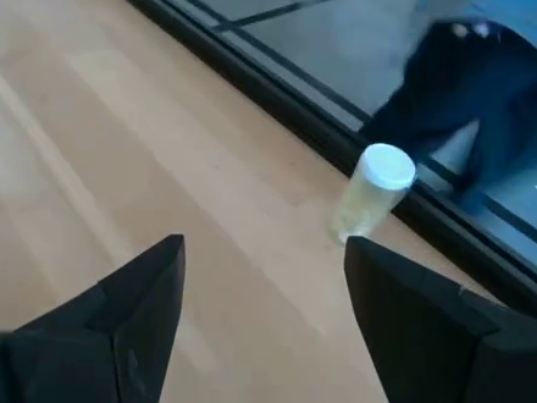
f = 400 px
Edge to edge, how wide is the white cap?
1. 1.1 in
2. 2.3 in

1. 1.1 in

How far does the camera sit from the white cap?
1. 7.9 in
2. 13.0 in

1. 7.9 in

